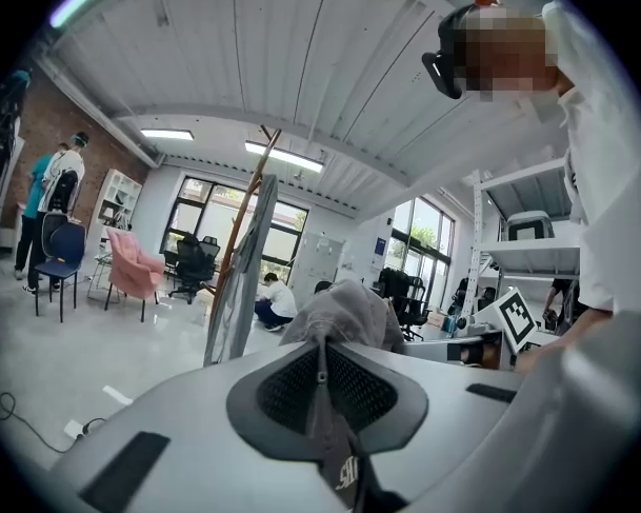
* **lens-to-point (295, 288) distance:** 3.38 m
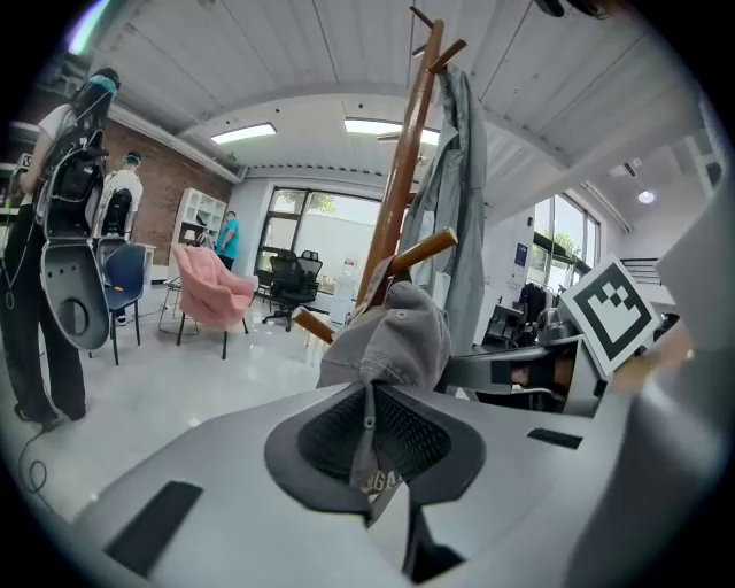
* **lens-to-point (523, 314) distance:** 2.66 m
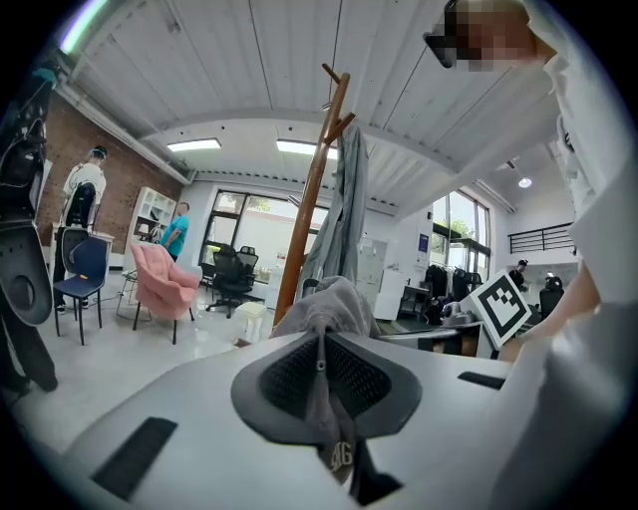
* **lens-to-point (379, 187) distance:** 2.89 m
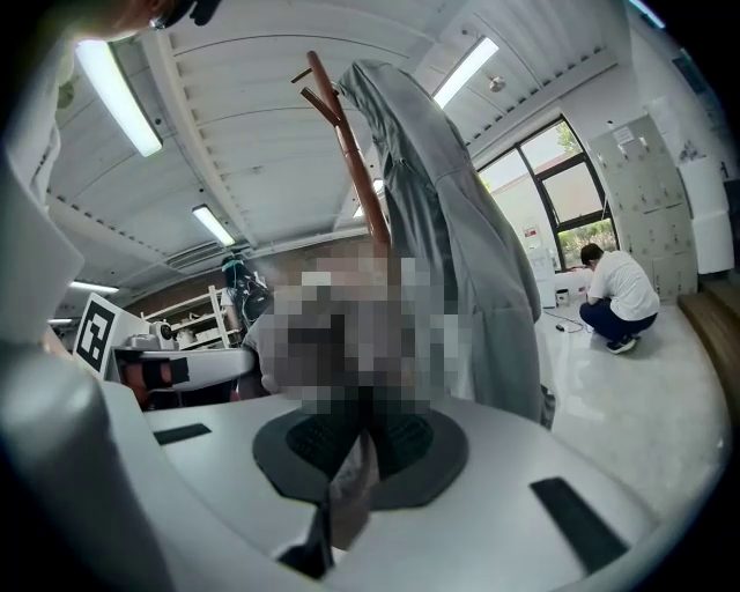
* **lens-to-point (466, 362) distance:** 0.17 m
